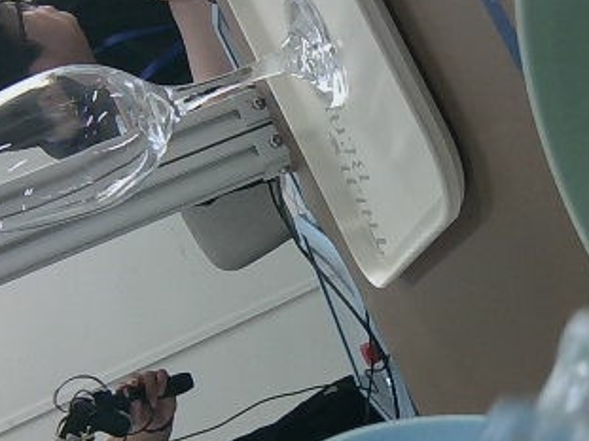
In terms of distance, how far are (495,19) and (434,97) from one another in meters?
0.081

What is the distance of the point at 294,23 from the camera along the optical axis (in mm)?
507

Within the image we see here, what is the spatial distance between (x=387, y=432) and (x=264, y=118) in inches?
19.68

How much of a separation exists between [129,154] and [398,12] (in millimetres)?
169

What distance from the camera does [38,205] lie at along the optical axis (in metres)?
0.469

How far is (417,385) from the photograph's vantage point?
62.6cm

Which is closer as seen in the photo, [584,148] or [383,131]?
[584,148]

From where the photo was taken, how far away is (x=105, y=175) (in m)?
0.472

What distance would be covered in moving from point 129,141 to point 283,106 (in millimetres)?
150

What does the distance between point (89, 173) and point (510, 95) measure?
24.1 cm

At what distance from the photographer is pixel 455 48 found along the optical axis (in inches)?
13.30

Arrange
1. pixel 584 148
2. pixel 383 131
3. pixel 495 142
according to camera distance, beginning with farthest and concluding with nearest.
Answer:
pixel 383 131, pixel 495 142, pixel 584 148

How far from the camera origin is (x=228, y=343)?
2.519 metres

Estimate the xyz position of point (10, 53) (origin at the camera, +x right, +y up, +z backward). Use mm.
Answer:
(-361, 214, -1187)

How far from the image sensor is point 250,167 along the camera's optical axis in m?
0.671

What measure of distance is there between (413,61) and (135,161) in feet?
0.551

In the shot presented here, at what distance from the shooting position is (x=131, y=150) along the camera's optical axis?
471 millimetres

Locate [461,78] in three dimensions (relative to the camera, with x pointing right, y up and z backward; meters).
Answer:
(0.066, 0.056, -0.345)

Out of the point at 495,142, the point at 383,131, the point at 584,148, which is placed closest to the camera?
the point at 584,148

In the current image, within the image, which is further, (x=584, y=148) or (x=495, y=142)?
(x=495, y=142)

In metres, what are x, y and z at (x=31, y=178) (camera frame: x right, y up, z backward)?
(-0.130, 0.021, -0.460)

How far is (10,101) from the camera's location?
18.02 inches
